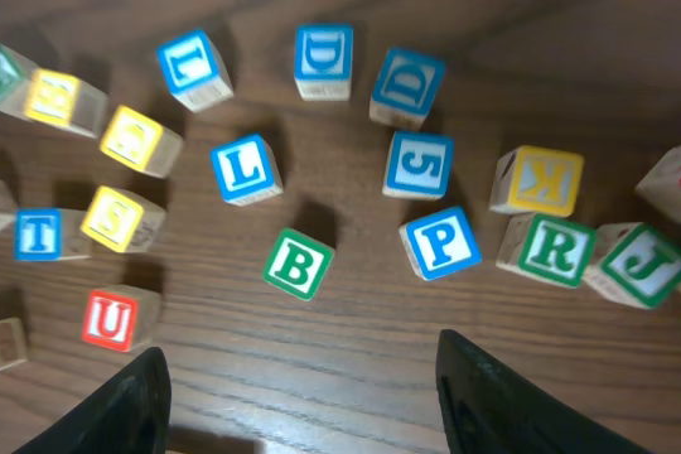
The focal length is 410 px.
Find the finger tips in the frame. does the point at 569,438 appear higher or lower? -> Lower.
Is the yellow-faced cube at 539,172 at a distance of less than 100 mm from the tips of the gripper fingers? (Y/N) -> N.
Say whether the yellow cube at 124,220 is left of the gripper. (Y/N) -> Y.
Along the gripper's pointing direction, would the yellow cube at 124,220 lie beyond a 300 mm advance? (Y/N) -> N.
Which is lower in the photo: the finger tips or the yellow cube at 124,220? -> The finger tips.
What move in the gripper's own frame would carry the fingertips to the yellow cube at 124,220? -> Left 96 mm; down 23 mm; forward 141 mm.
